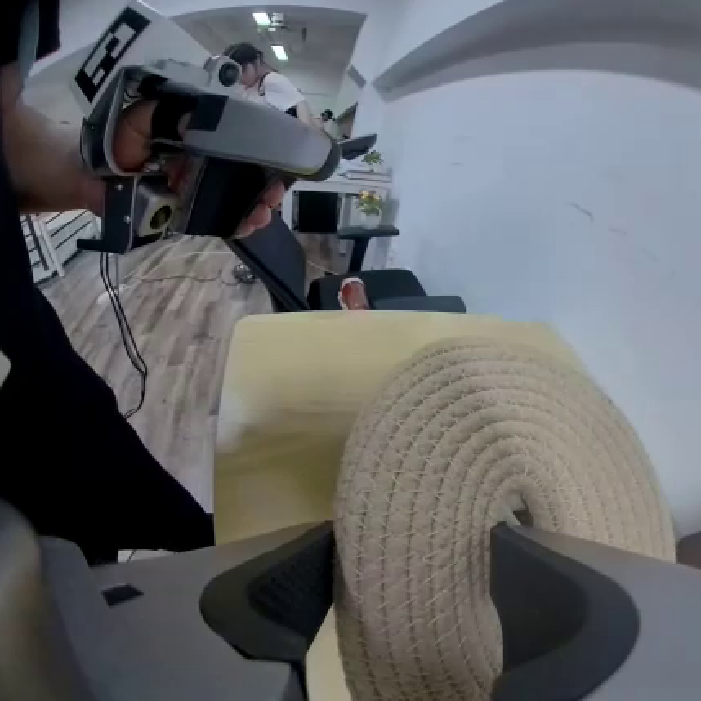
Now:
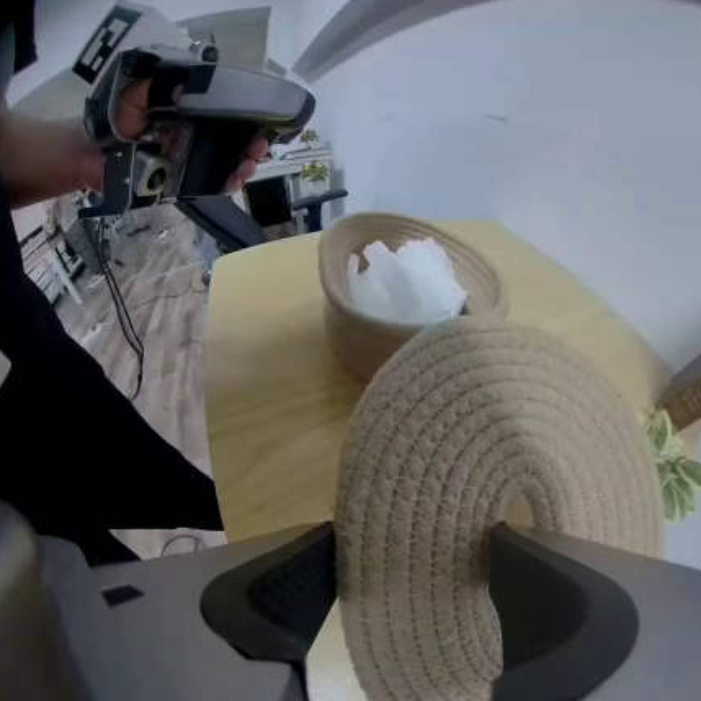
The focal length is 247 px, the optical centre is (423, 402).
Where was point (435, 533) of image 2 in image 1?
moved
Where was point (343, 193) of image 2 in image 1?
[394, 232]
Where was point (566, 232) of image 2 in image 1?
[621, 366]
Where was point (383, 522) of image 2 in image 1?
moved
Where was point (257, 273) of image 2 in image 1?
[285, 366]
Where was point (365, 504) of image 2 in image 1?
moved
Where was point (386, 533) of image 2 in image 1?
moved
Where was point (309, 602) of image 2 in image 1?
on the gripper
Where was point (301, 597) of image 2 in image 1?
on the gripper
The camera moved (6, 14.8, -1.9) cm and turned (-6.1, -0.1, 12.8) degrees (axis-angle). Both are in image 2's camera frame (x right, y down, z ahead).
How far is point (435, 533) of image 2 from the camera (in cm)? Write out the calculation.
Same point in image 1: it moved, so can't triangulate
Depth ~ 8.2 cm
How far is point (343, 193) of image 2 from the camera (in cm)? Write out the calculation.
Same point in image 1: (394, 232)
Lens distortion: too large to triangulate
Depth ~ 81.6 cm
